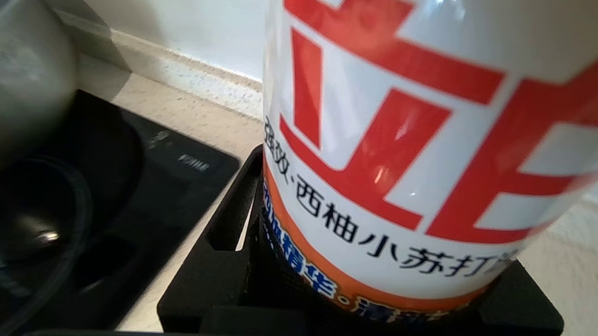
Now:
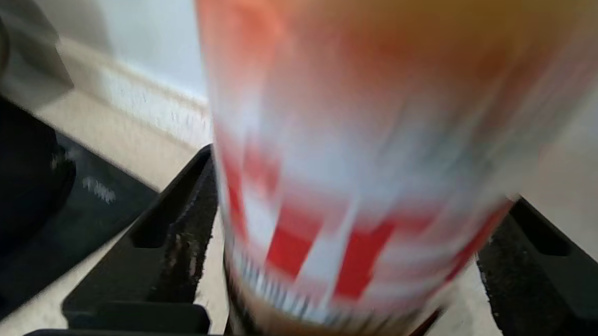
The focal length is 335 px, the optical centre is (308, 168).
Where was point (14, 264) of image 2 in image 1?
[160, 222]
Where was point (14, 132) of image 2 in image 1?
[107, 122]
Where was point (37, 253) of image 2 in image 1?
[171, 213]
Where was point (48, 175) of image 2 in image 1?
[150, 155]
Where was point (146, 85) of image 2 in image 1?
[202, 69]
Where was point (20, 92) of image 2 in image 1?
[91, 83]
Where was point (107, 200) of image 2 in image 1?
[201, 168]
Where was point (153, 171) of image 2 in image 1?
[226, 141]
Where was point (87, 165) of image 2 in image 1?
[174, 144]
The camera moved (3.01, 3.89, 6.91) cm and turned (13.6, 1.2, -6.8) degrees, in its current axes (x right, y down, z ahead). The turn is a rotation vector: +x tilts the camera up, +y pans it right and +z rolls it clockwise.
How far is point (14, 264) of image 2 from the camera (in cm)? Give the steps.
In image 1: (160, 222)
Lens distortion: small
With the camera's turn undone = (160, 222) rotated by (-13.6, -1.2, 6.8) degrees = (131, 289)
Parallax in x = 131 - 14 = 117 px
Pixels from centre = 131 - 308 = -177 px
Depth = (focal length * move right - pixels from centre * move ahead) / parallax = (335 * 3.01 - (-177) * 6.91) / 117 = (1008.35 - (-1223.07)) / 117 = 2231.42 / 117 = 19.1 cm
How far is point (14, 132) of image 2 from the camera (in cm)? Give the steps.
In image 1: (107, 122)
Lens distortion: small
With the camera's turn undone = (107, 122) rotated by (-13.6, -1.2, 6.8) degrees = (102, 178)
Parallax in x = 102 - 14 = 88 px
Pixels from centre = 102 - 308 = -206 px
Depth = (focal length * move right - pixels from centre * move ahead) / parallax = (335 * 3.01 - (-206) * 6.91) / 88 = (1008.35 - (-1423.46)) / 88 = 2431.81 / 88 = 27.6 cm
